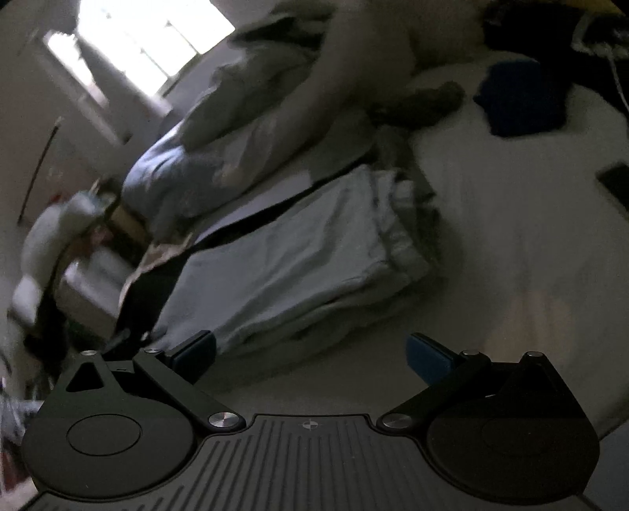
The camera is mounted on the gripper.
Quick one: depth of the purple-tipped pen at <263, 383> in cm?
not found

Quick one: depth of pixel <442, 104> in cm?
48.1 centimetres

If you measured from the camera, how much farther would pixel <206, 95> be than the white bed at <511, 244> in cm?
49.1 centimetres

